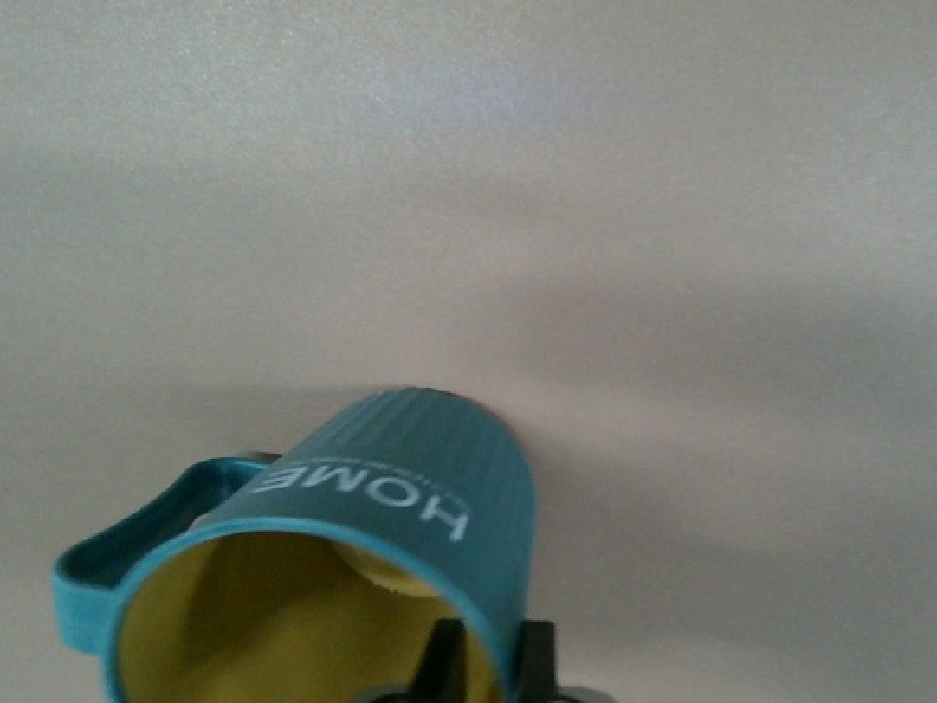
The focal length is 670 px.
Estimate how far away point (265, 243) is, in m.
0.20
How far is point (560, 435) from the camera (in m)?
0.21
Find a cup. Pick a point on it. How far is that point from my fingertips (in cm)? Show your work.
Where the fingertips would meet: at (497, 662), depth ~ 16.4 cm
Cup: at (288, 580), depth ~ 19.4 cm
Ahead = object depth - fingertip depth = 19.4 - 16.4 = 3.0 cm
Right of the fingertips ~ -6.3 cm
Down from the fingertips ~ -1.2 cm
Straight-line distance = sqrt(ahead**2 + right**2 + down**2) = sqrt(3.0**2 + (-6.3)**2 + (-1.2)**2) = 7.1 cm
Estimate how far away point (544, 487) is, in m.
0.22
